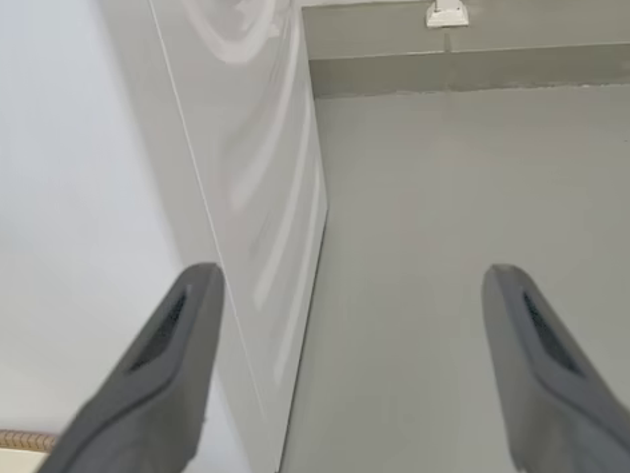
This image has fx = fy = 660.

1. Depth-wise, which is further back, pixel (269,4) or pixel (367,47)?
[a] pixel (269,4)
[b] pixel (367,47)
[b] pixel (367,47)
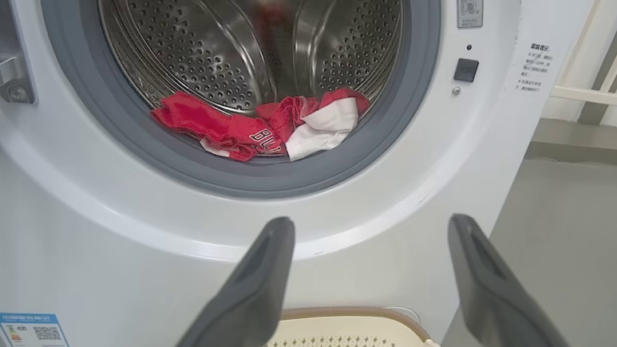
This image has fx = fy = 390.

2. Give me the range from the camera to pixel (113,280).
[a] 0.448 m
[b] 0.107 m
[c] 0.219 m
[a] 0.448 m
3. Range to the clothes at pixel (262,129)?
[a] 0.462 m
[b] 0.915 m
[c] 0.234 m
[a] 0.462 m
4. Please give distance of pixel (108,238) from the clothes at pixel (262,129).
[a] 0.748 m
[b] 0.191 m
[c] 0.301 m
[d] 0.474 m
[b] 0.191 m
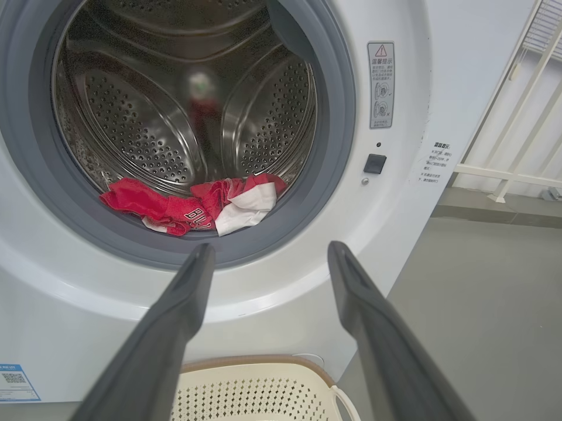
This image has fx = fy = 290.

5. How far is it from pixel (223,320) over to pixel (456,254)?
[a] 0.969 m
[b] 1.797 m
[a] 0.969 m
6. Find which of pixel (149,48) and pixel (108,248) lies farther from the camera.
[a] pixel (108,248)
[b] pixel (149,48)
[b] pixel (149,48)
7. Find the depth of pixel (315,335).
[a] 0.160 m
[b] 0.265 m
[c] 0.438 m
[c] 0.438 m
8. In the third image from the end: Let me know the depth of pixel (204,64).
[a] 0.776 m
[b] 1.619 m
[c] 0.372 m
[c] 0.372 m
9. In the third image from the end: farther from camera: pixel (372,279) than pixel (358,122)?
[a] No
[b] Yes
[a] No
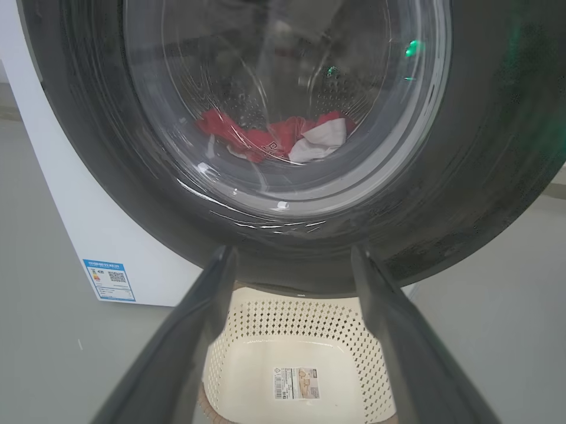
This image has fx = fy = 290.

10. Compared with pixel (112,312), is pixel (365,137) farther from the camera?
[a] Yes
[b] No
[b] No
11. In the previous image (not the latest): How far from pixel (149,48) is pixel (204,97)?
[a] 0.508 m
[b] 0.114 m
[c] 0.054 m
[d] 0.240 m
[b] 0.114 m
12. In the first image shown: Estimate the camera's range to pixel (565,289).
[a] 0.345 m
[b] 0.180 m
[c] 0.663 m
[c] 0.663 m
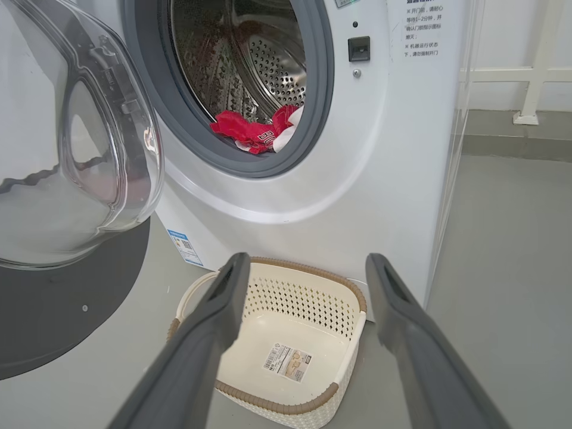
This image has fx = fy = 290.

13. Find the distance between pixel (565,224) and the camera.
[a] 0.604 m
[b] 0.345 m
[a] 0.604 m
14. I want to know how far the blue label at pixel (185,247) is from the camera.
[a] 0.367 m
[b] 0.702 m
[b] 0.702 m
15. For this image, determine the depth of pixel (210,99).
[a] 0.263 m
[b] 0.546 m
[b] 0.546 m
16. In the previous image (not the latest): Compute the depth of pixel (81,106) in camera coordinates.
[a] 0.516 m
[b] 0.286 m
[b] 0.286 m
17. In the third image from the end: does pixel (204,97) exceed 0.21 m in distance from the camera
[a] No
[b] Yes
[b] Yes
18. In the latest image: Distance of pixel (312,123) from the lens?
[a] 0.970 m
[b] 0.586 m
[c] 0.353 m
[c] 0.353 m
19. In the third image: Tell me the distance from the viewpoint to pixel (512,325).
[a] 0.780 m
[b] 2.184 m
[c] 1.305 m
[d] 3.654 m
[a] 0.780 m
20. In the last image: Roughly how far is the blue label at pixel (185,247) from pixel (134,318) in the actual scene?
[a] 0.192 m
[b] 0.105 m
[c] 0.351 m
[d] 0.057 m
[a] 0.192 m
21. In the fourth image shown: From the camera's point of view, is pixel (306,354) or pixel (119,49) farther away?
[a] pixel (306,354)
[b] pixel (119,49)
[a] pixel (306,354)
